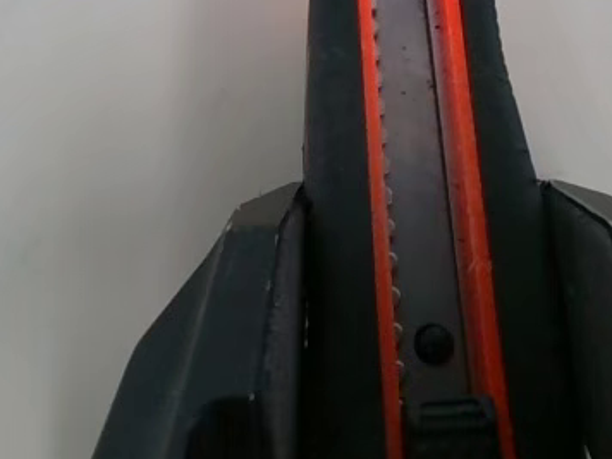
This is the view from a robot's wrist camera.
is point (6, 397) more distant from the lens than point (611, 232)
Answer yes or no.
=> yes
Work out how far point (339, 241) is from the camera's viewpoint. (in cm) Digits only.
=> 8
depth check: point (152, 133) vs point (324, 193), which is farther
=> point (152, 133)
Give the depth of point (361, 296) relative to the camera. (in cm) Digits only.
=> 8
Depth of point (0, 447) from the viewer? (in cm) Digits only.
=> 10
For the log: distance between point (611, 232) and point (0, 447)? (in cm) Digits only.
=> 8
